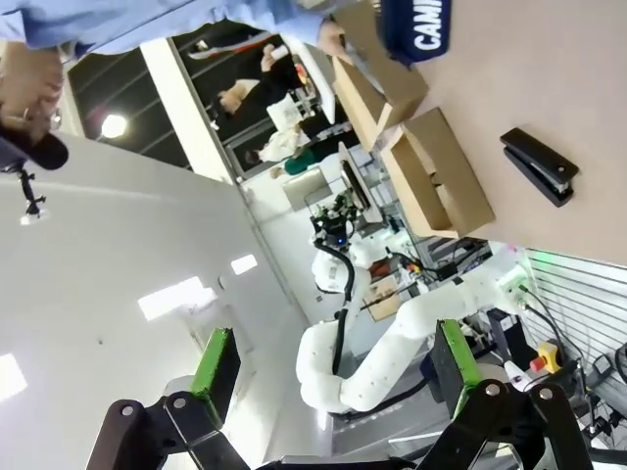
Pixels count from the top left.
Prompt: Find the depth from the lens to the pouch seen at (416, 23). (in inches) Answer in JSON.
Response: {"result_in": 16.4}

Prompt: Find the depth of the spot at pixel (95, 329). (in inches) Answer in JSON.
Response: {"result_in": 68.3}

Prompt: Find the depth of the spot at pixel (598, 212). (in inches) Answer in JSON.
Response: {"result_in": 12.4}

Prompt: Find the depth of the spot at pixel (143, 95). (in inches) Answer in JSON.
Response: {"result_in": 228.5}

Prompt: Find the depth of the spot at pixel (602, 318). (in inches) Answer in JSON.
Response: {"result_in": 21.6}

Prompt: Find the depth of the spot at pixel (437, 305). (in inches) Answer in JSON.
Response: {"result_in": 35.3}

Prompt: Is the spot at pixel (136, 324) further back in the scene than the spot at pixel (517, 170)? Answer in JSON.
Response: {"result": true}

